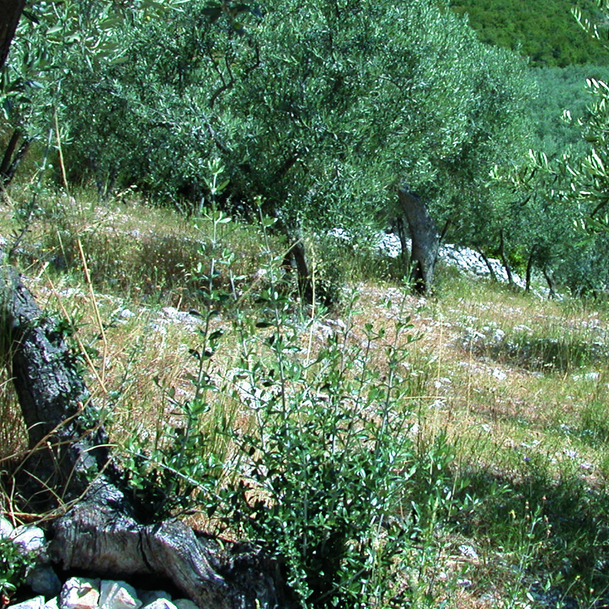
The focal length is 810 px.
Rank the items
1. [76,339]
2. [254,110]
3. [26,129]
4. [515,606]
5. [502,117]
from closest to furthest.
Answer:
[515,606]
[76,339]
[26,129]
[254,110]
[502,117]

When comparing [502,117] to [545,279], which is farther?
[545,279]

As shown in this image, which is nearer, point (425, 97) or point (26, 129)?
point (26, 129)

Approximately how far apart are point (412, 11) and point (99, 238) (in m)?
5.36

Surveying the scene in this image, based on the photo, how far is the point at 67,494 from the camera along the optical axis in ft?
10.4

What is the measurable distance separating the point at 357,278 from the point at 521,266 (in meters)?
23.6

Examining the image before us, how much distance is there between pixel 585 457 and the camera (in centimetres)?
654

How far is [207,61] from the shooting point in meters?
11.1

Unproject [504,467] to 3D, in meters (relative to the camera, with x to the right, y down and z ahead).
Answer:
(1.39, 1.13, 5.82)

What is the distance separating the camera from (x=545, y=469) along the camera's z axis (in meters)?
5.79

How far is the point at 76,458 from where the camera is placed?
3.16 meters

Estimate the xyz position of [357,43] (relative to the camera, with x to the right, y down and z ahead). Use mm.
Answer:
(710, -3489, 10734)

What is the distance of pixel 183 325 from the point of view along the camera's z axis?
6.67m

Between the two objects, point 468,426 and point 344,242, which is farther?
point 344,242

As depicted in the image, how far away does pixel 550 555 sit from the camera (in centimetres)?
455

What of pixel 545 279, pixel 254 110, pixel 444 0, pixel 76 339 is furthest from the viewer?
pixel 545 279

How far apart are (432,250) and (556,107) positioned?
25.8 meters

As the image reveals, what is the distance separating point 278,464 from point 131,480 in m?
0.55

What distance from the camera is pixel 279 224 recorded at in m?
11.3

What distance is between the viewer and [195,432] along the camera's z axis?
10.4 ft

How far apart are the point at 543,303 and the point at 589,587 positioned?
39.2 ft

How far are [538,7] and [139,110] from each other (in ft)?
176

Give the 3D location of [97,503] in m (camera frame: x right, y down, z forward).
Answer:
(-0.76, 0.73, 2.98)
